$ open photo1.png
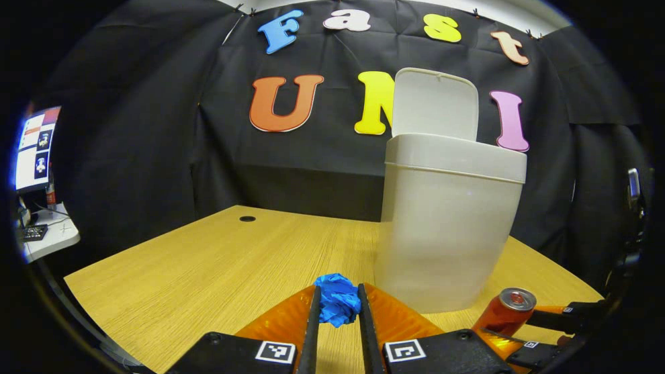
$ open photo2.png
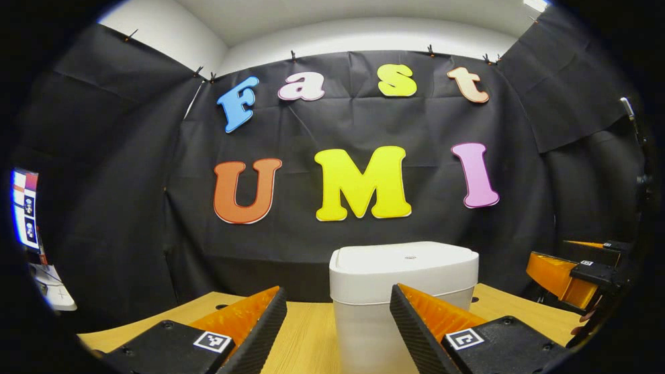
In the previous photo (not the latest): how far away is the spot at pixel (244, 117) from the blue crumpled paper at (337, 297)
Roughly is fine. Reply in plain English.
Close to 33 inches.
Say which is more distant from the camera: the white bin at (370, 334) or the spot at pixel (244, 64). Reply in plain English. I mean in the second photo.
The farther one is the spot at pixel (244, 64).
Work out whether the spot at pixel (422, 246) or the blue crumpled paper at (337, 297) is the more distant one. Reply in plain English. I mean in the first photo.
The spot at pixel (422, 246) is further away.
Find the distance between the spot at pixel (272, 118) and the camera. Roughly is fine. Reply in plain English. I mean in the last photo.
Estimated at 34 inches.
